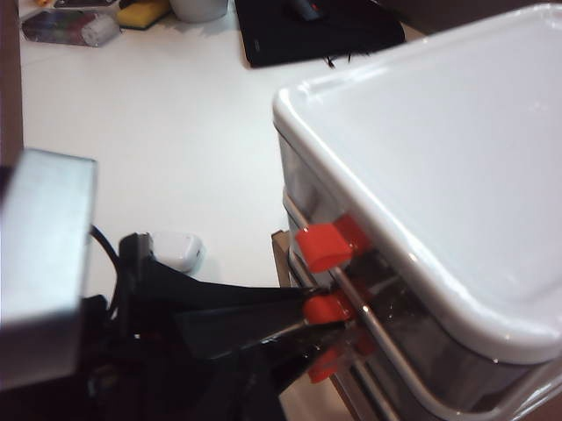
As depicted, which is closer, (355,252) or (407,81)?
(355,252)

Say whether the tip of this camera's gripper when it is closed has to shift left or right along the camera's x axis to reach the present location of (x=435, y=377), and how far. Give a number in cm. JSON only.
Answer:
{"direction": "right", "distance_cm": 5.8}

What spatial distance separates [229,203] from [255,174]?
0.06 meters

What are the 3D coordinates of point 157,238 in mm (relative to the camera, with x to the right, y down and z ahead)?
(-134, 30, 418)

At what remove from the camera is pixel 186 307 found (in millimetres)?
167

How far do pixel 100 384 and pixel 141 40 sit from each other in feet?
2.72

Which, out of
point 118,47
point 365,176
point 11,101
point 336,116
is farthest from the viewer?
point 118,47

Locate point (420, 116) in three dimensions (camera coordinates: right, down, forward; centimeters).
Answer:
(5.2, -3.6, 15.4)

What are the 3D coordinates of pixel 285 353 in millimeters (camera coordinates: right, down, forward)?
(0, 61, 170)

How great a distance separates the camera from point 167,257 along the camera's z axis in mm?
400

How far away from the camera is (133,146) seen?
0.57 m

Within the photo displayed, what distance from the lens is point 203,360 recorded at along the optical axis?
15.1cm

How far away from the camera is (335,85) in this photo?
17.4 cm

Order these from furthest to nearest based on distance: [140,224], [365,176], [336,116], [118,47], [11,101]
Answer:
[118,47]
[11,101]
[140,224]
[336,116]
[365,176]

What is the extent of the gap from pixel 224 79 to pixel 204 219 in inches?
12.82

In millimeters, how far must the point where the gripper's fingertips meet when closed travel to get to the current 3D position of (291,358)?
84

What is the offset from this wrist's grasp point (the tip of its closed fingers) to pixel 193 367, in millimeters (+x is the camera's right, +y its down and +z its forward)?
(-25, 22, 54)

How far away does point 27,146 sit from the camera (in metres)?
0.59

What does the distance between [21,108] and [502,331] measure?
78.8 cm

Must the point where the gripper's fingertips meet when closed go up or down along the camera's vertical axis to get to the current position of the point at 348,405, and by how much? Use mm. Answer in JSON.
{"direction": "down", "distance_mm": 111}

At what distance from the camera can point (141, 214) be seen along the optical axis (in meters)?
0.48

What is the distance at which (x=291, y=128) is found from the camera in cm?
16.2

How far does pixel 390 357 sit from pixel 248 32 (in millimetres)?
726

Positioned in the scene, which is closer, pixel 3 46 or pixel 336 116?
pixel 336 116

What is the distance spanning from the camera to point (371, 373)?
189mm

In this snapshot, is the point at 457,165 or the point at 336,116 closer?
the point at 457,165

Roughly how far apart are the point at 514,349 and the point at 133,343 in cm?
13.2
